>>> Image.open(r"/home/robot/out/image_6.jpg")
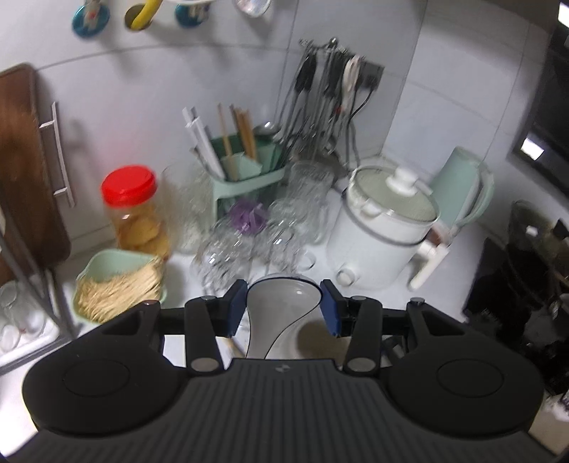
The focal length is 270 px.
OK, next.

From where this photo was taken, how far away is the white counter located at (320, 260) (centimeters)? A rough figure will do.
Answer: 53
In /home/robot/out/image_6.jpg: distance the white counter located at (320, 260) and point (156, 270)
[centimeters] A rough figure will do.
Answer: 32
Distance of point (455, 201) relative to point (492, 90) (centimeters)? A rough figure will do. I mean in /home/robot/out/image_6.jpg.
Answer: 46
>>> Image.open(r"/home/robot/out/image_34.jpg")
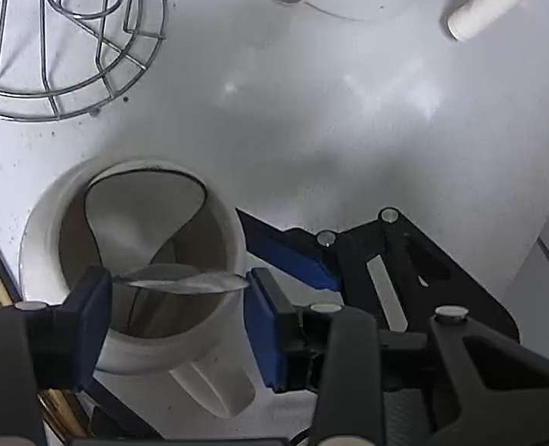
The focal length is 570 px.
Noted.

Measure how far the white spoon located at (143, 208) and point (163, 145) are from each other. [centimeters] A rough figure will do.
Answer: 14
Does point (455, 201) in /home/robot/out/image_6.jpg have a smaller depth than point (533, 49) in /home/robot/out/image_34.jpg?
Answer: Nope.
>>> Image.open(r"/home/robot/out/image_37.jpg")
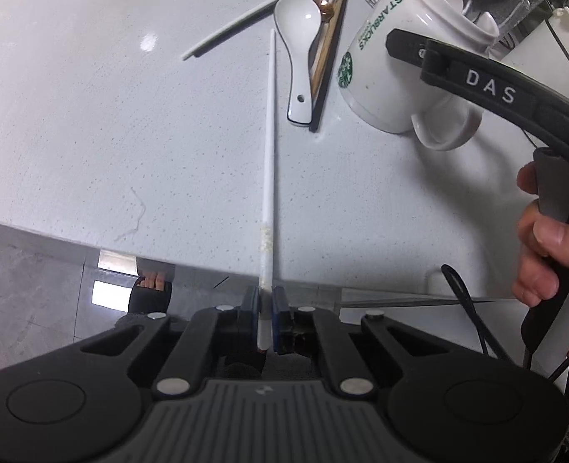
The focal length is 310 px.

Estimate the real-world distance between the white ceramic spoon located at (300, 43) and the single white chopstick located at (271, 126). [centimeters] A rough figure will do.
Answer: 9
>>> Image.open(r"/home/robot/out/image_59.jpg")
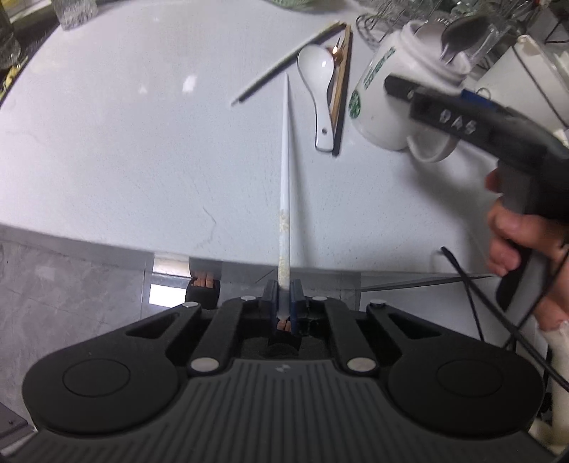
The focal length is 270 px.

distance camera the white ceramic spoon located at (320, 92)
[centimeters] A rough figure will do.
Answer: 26
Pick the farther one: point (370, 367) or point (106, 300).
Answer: point (106, 300)
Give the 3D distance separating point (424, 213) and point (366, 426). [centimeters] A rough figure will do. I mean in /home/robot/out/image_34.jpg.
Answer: 33
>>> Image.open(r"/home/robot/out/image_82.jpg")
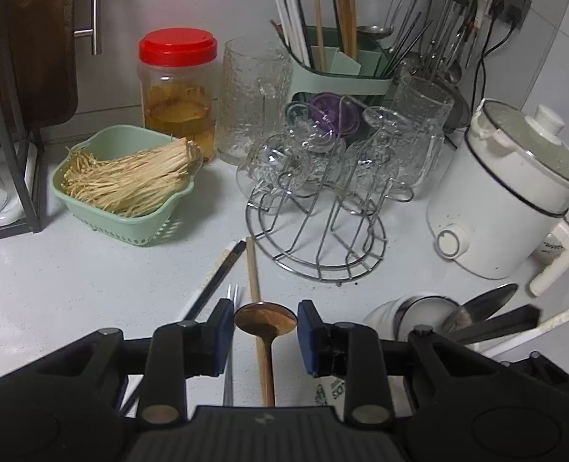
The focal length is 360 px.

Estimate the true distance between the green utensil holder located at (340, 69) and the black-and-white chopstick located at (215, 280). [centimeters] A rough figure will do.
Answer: 32
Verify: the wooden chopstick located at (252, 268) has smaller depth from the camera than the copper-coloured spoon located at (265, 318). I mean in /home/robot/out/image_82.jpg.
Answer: Nope.
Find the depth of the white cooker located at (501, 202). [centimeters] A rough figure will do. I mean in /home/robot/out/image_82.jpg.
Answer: 34
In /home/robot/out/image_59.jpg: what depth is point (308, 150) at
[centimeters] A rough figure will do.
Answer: 24
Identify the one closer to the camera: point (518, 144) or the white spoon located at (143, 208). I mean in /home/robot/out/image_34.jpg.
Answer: white spoon located at (143, 208)
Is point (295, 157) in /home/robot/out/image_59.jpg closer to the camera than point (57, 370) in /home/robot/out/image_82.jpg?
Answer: Nope.
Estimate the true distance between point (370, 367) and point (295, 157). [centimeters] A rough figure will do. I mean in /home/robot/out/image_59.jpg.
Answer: 21
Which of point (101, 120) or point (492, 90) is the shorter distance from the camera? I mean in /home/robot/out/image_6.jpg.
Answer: point (101, 120)
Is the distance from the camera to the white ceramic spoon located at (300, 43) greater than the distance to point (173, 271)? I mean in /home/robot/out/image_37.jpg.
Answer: Yep.
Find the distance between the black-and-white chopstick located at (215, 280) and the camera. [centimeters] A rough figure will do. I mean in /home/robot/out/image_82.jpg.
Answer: 34
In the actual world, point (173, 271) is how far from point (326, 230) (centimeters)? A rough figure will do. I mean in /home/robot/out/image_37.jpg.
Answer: 10
